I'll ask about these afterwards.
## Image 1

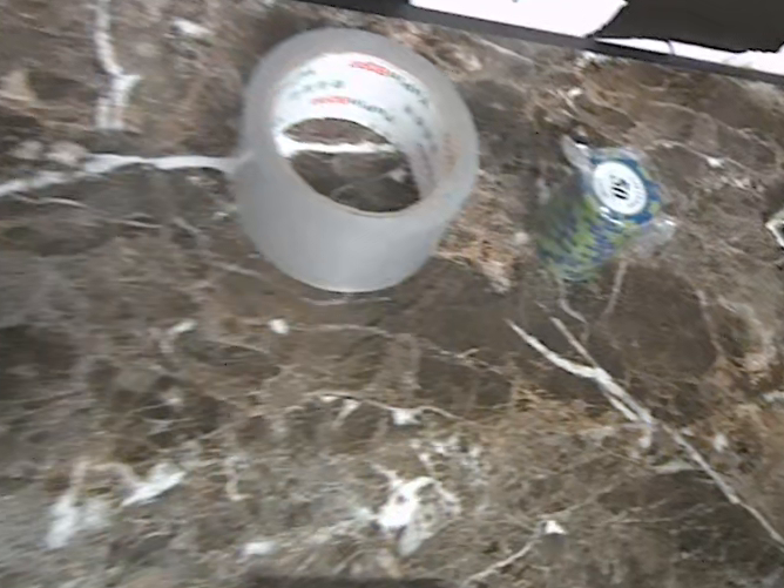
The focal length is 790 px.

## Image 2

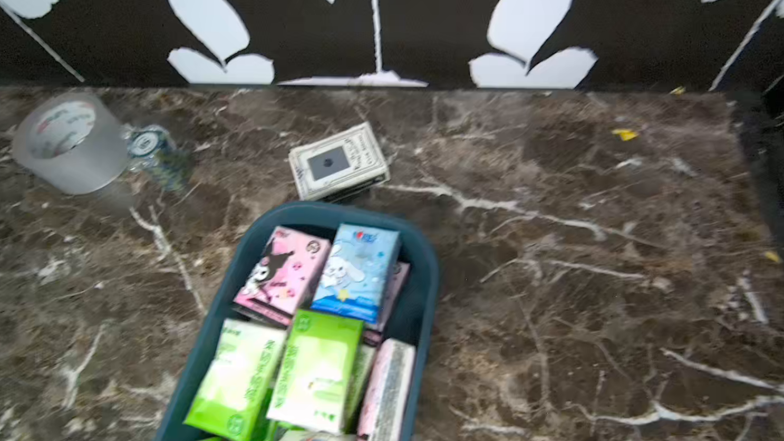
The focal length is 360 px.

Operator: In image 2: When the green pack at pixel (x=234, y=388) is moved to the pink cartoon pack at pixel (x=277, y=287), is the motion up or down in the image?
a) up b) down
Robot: a
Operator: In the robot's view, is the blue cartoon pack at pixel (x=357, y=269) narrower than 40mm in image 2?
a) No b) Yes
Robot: a
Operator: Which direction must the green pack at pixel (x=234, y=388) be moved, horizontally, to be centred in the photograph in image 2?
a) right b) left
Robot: a
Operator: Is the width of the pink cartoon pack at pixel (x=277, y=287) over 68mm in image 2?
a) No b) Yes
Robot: a
